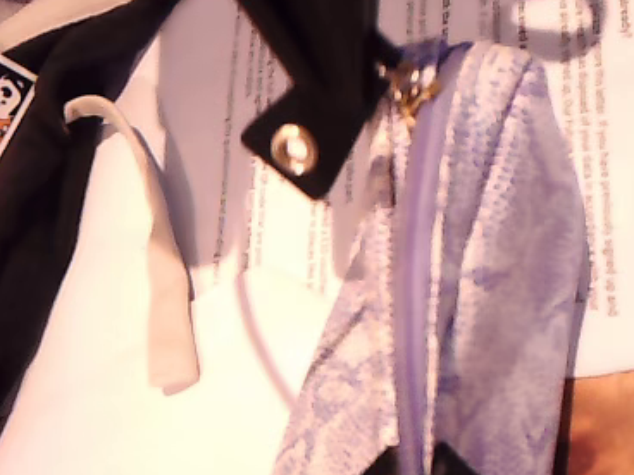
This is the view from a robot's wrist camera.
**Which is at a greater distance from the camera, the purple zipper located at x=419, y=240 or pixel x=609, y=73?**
Pixel x=609, y=73.

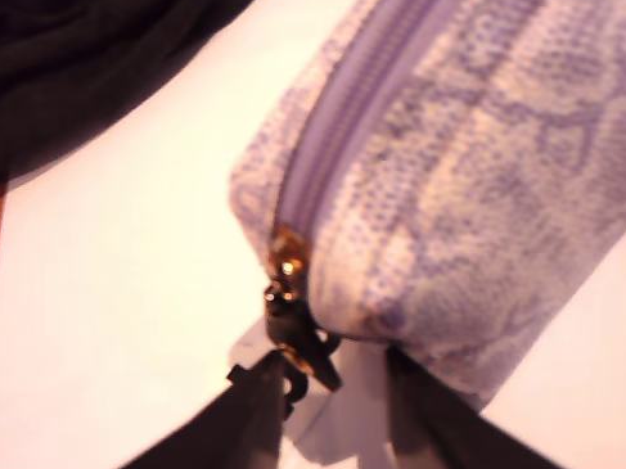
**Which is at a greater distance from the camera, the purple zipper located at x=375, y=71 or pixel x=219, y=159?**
Pixel x=219, y=159.

